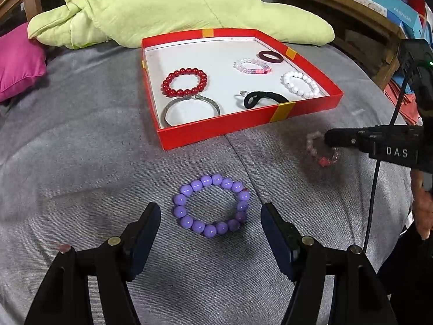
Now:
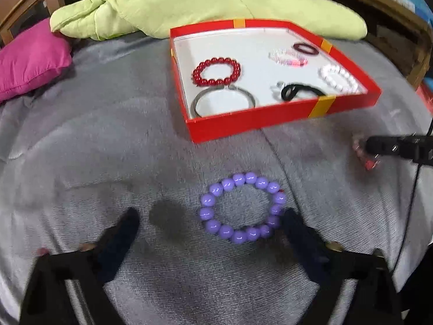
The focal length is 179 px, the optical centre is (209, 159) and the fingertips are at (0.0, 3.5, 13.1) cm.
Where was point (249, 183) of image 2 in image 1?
[215, 183]
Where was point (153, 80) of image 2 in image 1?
[125, 90]
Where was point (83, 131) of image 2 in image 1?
[61, 141]
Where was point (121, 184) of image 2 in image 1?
[101, 190]
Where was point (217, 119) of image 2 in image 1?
[185, 128]
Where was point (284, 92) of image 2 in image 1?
[246, 100]
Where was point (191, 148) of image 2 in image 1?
[162, 154]
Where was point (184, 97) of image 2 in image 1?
[155, 107]
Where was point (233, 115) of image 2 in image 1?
[199, 123]
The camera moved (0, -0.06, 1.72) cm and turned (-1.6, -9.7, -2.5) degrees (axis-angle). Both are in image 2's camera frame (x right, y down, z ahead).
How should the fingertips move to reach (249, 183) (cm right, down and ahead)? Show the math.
Same point in image 1: (215, 183)
Lens distortion: small
Corrected for the turn = (215, 183) rotated by (1.6, 9.7, 2.5) degrees = (245, 179)
Parallax in x = 245 - 249 = -4 px, too small to triangulate
Estimated depth ≈ 12.9 cm
Right of the camera = (x - centre x) · depth / focal length = (249 - 209) · 12.9 / 179 = 2.9 cm
Down from the camera = (y - centre y) · depth / focal length = (183 - 159) · 12.9 / 179 = 1.7 cm
Offset = (right, down, depth) - fingertips = (2.9, 1.7, 12.9) - (0.0, 3.5, 13.1) = (2.9, -1.8, -0.2) cm
If I closed now, would that point be between the fingertips? maybe
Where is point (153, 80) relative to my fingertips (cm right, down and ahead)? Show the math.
Same point in image 1: (125, 90)
Lens distortion: too large to triangulate
Estimated depth ≈ 22.2 cm
Right of the camera ≈ -7.7 cm
Down from the camera ≈ -10.8 cm
Offset = (right, down, depth) - fingertips = (-7.7, -10.8, 22.2) - (0.0, 3.5, 13.1) = (-7.7, -14.3, 9.1) cm
If I closed now, would that point be between the fingertips? no
